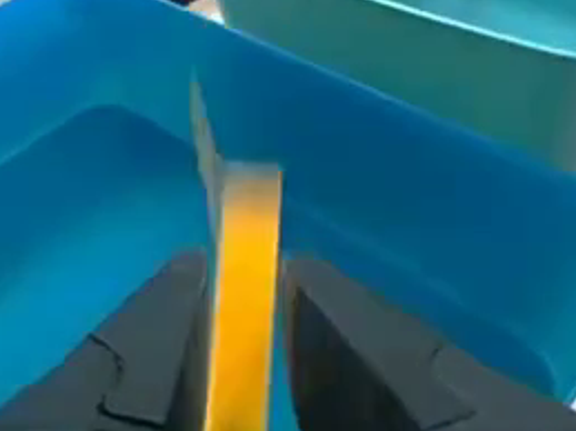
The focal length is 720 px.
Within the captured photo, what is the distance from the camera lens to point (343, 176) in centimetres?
26.5

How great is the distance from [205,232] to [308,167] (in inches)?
1.91

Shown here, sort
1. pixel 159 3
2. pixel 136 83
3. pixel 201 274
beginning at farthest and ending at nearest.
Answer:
1. pixel 136 83
2. pixel 159 3
3. pixel 201 274

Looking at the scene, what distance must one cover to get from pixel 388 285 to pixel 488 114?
6.9cm

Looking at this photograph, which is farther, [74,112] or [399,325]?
[74,112]

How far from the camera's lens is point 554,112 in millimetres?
247

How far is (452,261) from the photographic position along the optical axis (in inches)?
9.95

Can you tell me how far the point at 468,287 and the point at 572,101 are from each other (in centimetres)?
6.9

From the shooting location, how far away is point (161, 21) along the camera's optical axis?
0.285 metres

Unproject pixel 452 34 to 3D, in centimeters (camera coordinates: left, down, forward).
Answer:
(-5.3, -6.0, 24.1)

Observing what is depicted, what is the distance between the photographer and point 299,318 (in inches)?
3.69

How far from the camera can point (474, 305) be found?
0.255 meters

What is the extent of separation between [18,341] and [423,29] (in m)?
0.179

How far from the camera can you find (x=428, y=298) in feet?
0.851

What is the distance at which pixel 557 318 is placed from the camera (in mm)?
234

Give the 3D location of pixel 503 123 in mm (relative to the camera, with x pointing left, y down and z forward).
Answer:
(-73, -32, 260)

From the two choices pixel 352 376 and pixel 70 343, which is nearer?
pixel 352 376
